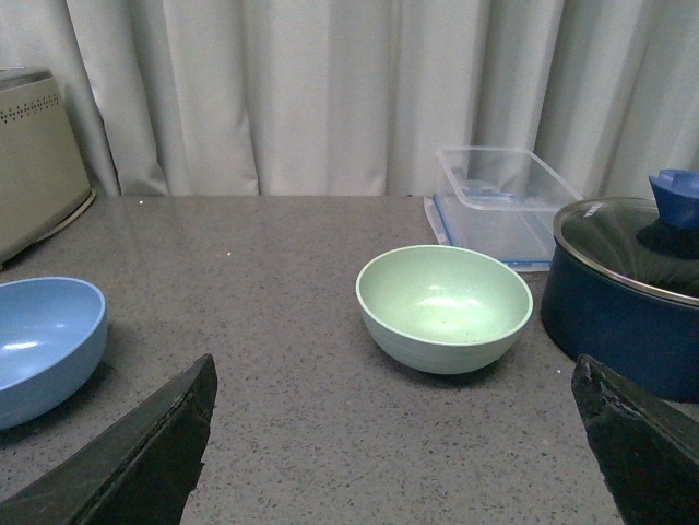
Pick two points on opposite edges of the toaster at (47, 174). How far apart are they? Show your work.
Actual size ≈ 21.3 cm
Endpoints: (47, 70), (47, 235)
Size in pixels = 235 - 70 = 165 px
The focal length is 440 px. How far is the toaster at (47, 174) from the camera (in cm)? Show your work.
Depth = focal length × actual size / size in pixels = 440 × 21.3 / 165 = 56.8 cm
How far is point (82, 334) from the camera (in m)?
0.365
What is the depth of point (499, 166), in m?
0.645
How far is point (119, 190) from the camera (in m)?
0.680
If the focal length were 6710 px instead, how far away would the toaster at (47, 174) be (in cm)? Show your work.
Depth = focal length × actual size / size in pixels = 6710 × 21.3 / 165 = 866.2 cm
